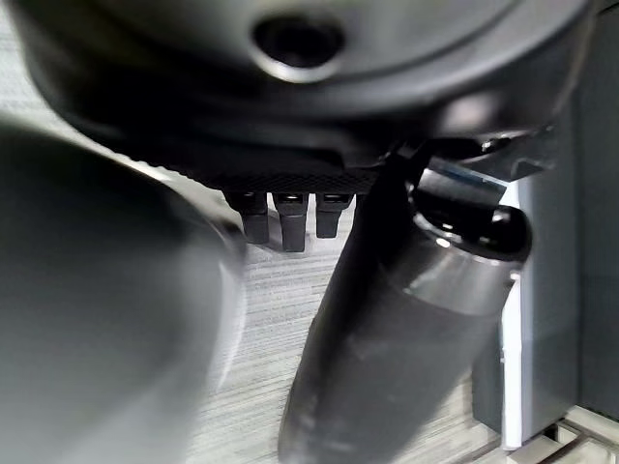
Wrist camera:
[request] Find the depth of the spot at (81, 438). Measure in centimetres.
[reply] 14.4
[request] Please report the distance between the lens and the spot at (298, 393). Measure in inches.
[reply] 2.9
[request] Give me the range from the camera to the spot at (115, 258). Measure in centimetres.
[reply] 13.3
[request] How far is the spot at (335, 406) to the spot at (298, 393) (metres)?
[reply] 0.012
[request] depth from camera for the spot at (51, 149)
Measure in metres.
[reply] 0.134
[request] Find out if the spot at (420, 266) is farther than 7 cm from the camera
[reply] Nope
